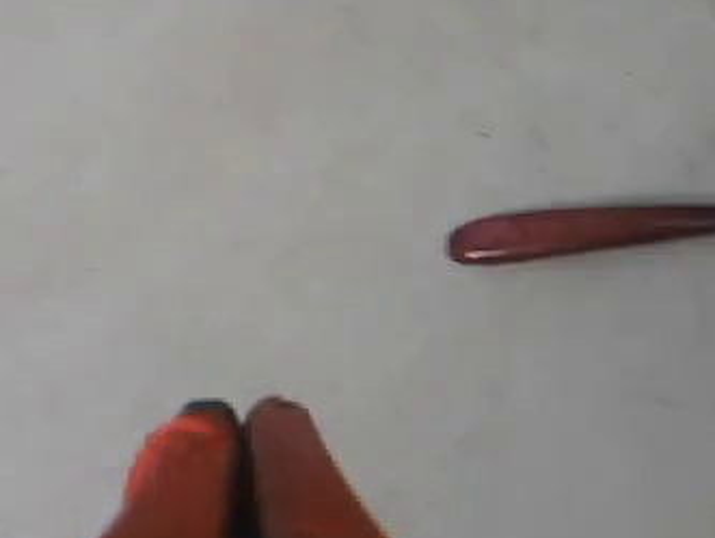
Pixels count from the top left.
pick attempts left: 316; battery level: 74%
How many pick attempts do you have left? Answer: I have 316 pick attempts left.
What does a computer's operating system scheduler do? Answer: It decides which process or thread gets to run on the processor and when.
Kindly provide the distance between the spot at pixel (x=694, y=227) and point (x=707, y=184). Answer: 17 mm.
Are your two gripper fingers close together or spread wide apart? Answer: They are close together, with only a narrow dark gap between them.
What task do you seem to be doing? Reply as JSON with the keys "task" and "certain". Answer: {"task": "possibly reaching for the long dark red object on the pale surface", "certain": false}
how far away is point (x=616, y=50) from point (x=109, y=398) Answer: 196 mm.
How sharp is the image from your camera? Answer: The image is rather soft and blurry, especially around the gripper fingers.
